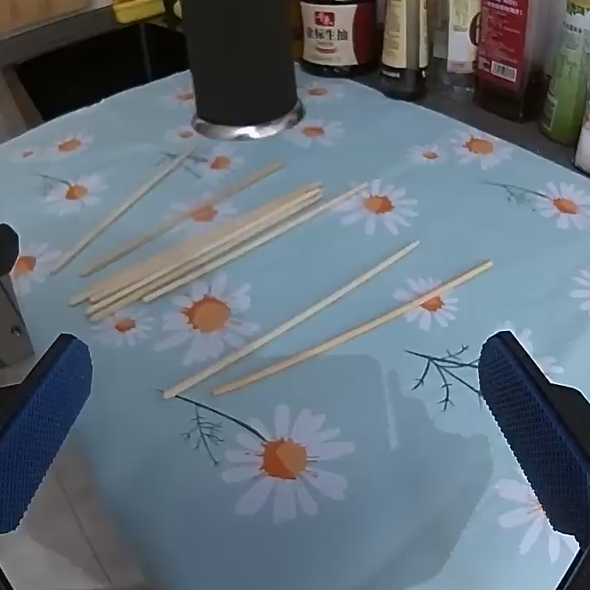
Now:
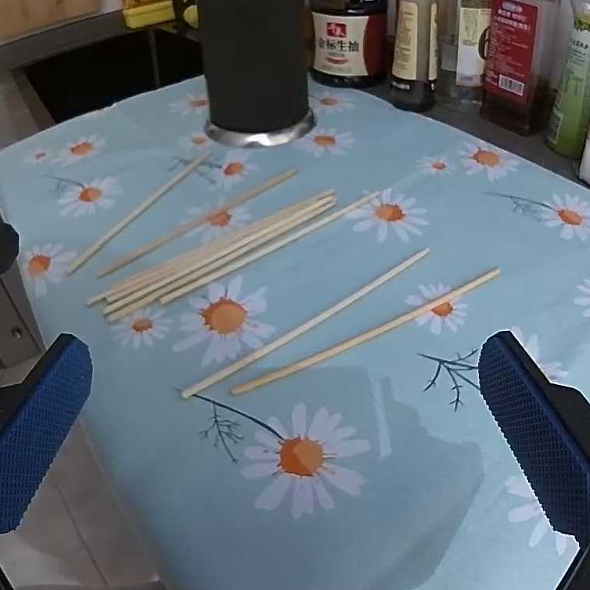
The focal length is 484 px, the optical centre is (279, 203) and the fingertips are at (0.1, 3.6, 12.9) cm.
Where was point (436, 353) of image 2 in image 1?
[424, 350]
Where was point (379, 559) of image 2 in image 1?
[363, 564]
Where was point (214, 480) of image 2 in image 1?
[195, 484]
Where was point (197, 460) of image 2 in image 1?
[179, 463]
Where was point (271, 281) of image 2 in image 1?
[256, 277]
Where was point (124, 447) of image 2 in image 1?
[106, 450]
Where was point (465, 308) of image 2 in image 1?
[455, 303]
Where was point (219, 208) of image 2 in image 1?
[204, 203]
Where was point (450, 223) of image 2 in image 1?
[441, 214]
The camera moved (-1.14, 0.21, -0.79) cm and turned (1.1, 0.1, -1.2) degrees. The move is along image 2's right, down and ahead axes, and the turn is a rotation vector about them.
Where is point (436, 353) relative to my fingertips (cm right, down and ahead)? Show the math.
Match in image 1: (424, 350)
Lens distortion: too large to triangulate
Depth by eye ~ 25.6 cm
Right of the camera ~ 9.0 cm
Down from the camera ~ 8.5 cm
Offset = (right, down, depth) - fingertips = (9.0, 8.5, 25.6) - (0.1, 3.6, 12.9) = (8.9, 4.9, 12.7) cm
Between the fingers? no
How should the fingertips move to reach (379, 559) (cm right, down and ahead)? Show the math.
Match in image 1: (363, 564)
Lens distortion: too large to triangulate
Depth by eye ~ 16.3 cm
Right of the camera ~ 4.3 cm
Down from the camera ~ 15.3 cm
Offset = (right, down, depth) - fingertips = (4.3, 15.3, 16.3) - (0.1, 3.6, 12.9) = (4.2, 11.7, 3.4) cm
Between the fingers? no
